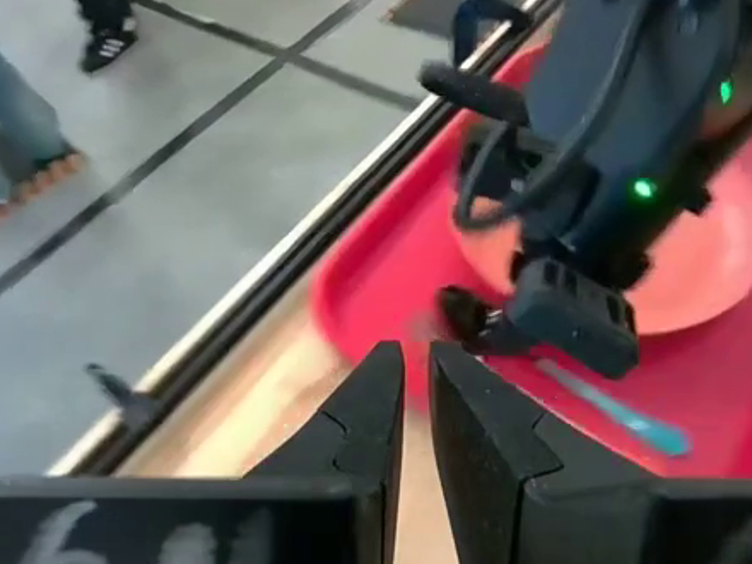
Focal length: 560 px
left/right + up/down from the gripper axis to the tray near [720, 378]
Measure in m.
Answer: Right: 0.246 m / down: 0.155 m.
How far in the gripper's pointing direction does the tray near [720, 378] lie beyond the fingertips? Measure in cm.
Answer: Roughly 25.6 cm.
